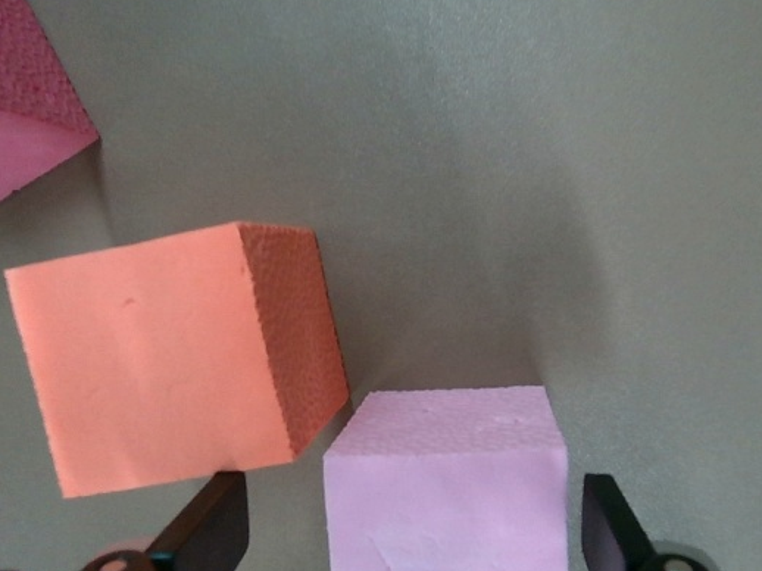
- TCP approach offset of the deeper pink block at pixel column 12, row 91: 1.0 cm
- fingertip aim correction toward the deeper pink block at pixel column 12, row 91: left: 11.7 cm, up: 11.9 cm
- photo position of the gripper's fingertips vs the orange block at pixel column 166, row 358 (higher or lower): lower
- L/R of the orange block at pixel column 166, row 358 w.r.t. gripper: left
